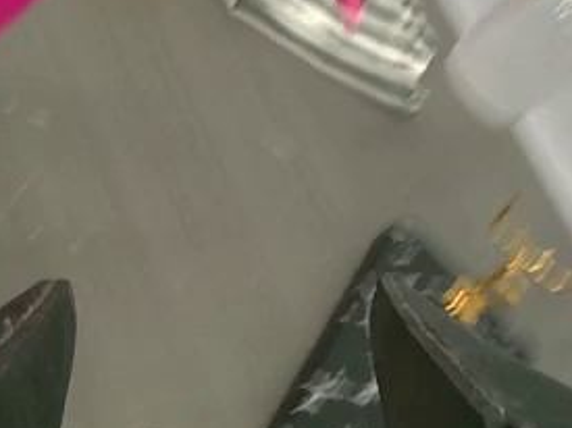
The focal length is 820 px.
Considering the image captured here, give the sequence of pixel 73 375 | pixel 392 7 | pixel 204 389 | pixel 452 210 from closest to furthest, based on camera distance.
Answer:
pixel 73 375
pixel 204 389
pixel 452 210
pixel 392 7

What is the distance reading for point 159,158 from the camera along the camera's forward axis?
1.594 feet

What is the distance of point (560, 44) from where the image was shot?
18.02 inches

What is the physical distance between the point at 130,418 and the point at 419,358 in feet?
0.975

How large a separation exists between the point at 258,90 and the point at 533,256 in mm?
282

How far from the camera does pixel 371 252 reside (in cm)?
55.4

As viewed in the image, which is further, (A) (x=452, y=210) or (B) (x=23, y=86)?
(A) (x=452, y=210)

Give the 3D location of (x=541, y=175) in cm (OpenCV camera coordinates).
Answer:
(23.9, -3.6, 78.2)

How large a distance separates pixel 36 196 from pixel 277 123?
205 mm

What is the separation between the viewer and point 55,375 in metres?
0.137

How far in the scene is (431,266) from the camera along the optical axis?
1.856ft

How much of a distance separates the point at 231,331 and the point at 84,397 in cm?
10.1

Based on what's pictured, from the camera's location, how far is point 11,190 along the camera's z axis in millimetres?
410

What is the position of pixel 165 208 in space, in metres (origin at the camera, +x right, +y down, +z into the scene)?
(-0.070, -0.003, 0.468)

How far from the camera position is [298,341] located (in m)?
0.483

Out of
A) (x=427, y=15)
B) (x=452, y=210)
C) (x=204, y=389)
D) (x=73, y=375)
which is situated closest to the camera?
(x=73, y=375)

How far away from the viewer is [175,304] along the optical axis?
0.439m

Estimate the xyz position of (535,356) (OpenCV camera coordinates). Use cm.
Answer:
(18.6, 10.6, 62.6)

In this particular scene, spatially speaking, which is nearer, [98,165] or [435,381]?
[435,381]

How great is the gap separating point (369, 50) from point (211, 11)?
14.9 centimetres

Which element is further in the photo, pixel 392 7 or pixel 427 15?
pixel 427 15

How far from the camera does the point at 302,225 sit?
53.5 cm

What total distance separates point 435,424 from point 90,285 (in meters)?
0.325
